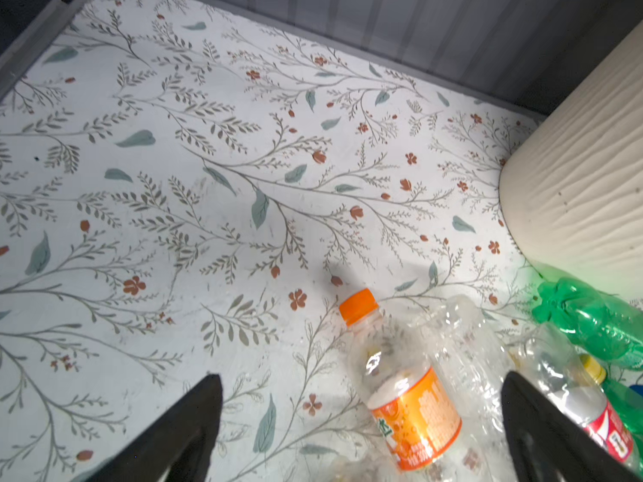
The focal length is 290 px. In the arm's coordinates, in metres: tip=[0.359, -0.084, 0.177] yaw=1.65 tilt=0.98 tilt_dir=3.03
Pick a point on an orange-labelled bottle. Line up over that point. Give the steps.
Orange-labelled bottle: pixel (412, 412)
Going straight down, the gripper lands at: (304, 390)
Offset right in the picture ≈ 0.067 m
Offset up in the picture ≈ -0.012 m
Picture right, in the arm's axes = (cos(yaw), sin(yaw)) = (cos(1.65), sin(1.65)) = (-0.079, 0.997)
Picture up, in the arm's axes = (-sin(yaw), cos(yaw)) = (-0.997, -0.079)
Move = offset right * picture right + offset up * picture up = 0.067 * (-0.079, 0.997) + (-0.012) * (-0.997, -0.079) = (0.007, 0.068) m
Goal = tip + move = (0.359, -0.084) + (0.007, 0.068) = (0.366, -0.016) m
Length of the move = sqrt(0.007^2 + 0.068^2) = 0.068 m
Lined up already (within 0.02 m)? 0.068 >= 0.02, so no
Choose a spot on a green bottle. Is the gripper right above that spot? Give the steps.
Green bottle: pixel (604, 323)
Going straight down, the gripper lands at: (304, 390)
Offset right in the picture ≈ 0.271 m
Offset up in the picture ≈ 0.050 m
Picture right, in the arm's axes = (cos(yaw), sin(yaw)) = (cos(1.65), sin(1.65)) = (-0.079, 0.997)
Picture up, in the arm's axes = (-sin(yaw), cos(yaw)) = (-0.997, -0.079)
Move = offset right * picture right + offset up * picture up = 0.271 * (-0.079, 0.997) + 0.050 * (-0.997, -0.079) = (-0.071, 0.266) m
Goal = tip + move = (0.359, -0.084) + (-0.071, 0.266) = (0.288, 0.182) m
Length of the move = sqrt((-0.071)^2 + 0.266^2) = 0.275 m
Lined up (within 0.02 m)? 0.275 >= 0.02, so no
